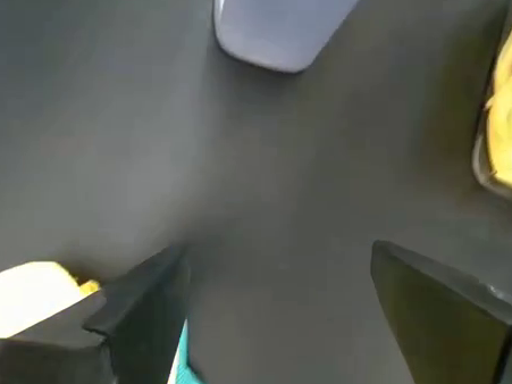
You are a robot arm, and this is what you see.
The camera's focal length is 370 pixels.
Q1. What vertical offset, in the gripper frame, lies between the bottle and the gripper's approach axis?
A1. Move 7.9 centimeters up.

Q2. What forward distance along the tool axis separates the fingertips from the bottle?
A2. The bottle is 15.9 centimeters ahead.

